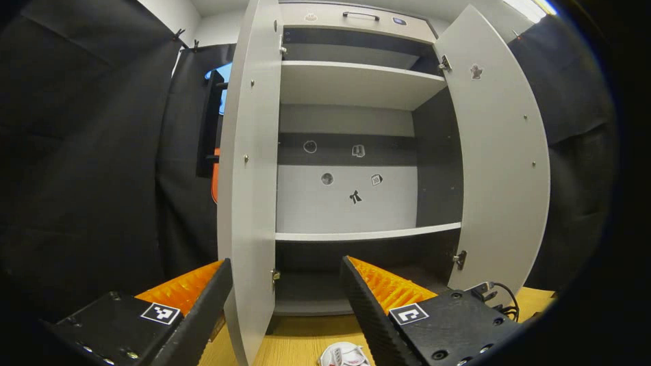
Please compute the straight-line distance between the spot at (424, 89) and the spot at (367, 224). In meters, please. About 0.511 m.
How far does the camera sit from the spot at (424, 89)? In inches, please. About 21.3 in.
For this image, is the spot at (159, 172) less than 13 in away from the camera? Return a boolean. False
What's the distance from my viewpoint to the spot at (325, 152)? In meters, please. About 0.690 m.
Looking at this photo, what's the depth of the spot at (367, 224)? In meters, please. About 0.713 m.
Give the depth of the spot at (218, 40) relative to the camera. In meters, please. About 1.136 m.
